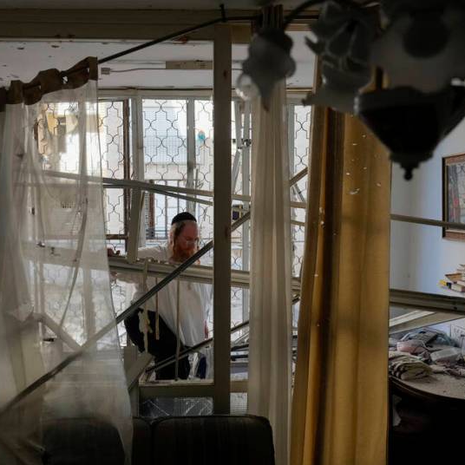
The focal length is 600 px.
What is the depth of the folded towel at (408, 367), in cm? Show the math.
Edges: (389, 364), (433, 370)
Physical span ≈ 22.6 cm
Apparent span = √((433 - 389)² + (370 - 364)²) = 44 px
Distance = focal length · physical span / apparent span = 600 · 22.6 / 44 = 308.2 cm
